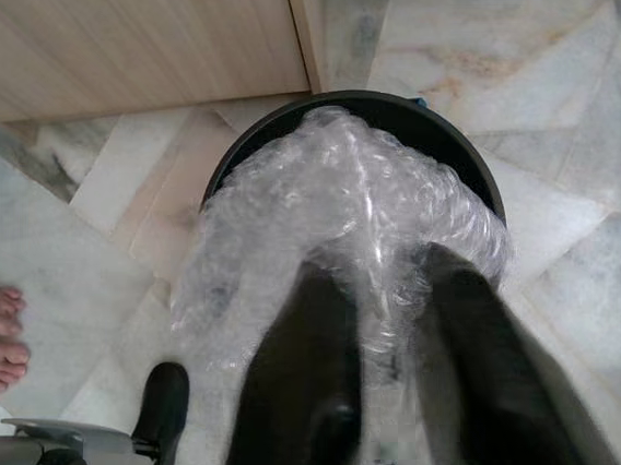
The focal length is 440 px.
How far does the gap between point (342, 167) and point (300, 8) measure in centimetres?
45.5

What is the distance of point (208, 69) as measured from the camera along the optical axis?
61.2 centimetres

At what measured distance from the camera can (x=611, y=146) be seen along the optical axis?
2.244 feet

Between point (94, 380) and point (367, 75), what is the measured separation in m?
0.68

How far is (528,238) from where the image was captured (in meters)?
0.67

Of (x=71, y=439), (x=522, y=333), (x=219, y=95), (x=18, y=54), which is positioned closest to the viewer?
(x=522, y=333)

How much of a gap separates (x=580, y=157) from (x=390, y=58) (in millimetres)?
348

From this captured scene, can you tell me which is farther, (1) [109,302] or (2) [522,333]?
(1) [109,302]

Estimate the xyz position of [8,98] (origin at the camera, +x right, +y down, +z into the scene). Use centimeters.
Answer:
(-47.1, -20.9, 68.2)

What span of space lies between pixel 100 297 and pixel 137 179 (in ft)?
0.69

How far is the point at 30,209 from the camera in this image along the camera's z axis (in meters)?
0.80

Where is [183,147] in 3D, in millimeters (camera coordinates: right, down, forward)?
(-226, -149, 780)

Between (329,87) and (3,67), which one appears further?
(329,87)

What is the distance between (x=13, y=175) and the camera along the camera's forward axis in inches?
32.43

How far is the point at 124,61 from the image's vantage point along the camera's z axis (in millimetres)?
590

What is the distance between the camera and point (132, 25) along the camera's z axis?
52.5 cm

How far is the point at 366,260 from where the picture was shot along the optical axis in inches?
3.77

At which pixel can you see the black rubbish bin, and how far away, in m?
(473,177), 0.427 m
